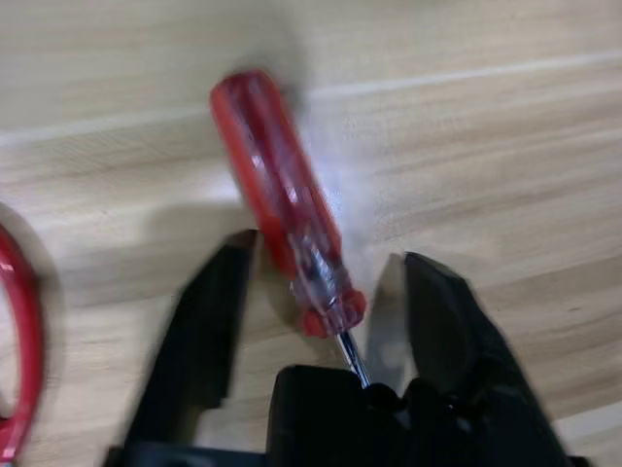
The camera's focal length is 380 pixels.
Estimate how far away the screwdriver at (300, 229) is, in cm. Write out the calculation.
Physical span ≈ 2.1 cm
Edges: (266, 244), (331, 216)
Apparent span = √((331 − 266)² + (244 − 216)²) = 71 px
Depth = focal length × physical span ÷ apparent span = 380 × 2.1 ÷ 71 = 11.2 cm
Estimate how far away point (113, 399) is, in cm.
12.5
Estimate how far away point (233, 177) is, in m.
0.131
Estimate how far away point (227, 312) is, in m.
0.092
